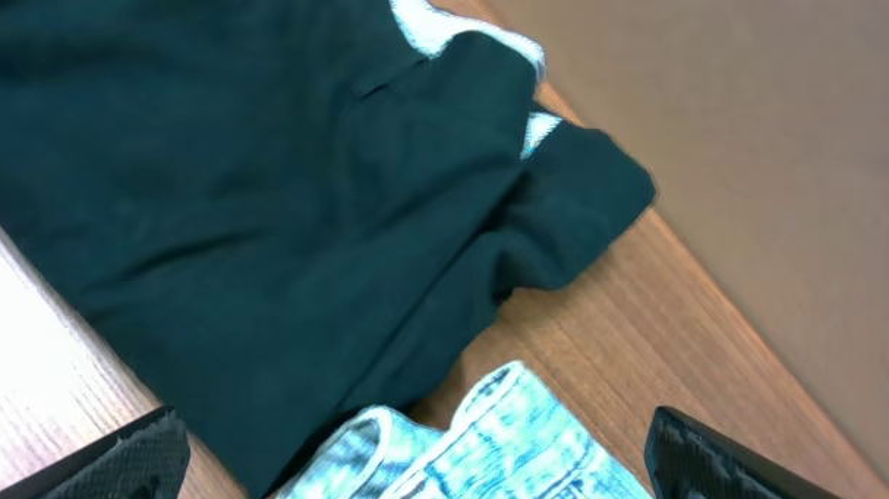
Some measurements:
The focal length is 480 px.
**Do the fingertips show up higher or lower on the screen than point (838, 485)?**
The fingertips are higher in the image.

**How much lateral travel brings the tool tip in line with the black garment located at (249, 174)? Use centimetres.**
It's 6.8 centimetres left.

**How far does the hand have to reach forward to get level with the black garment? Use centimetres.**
About 11.5 centimetres, forward only.

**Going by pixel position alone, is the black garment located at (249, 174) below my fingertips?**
No.

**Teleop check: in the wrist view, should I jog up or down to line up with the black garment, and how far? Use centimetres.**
Approximately 2.1 centimetres up.

